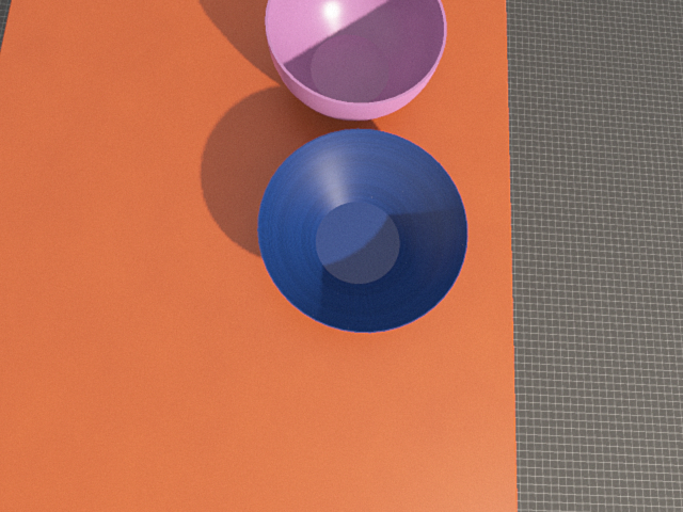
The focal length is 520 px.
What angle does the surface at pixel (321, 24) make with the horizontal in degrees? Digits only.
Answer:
42
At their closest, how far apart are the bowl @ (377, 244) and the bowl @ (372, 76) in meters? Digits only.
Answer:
0.013
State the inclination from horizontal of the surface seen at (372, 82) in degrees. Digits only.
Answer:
0
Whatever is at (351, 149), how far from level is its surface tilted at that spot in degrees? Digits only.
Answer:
50
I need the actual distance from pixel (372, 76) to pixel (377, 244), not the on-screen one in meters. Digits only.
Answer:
0.176
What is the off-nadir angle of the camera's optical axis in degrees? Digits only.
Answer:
13
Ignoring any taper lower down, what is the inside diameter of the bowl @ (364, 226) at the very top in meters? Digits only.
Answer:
0.176
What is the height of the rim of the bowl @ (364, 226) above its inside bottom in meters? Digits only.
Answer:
0.054
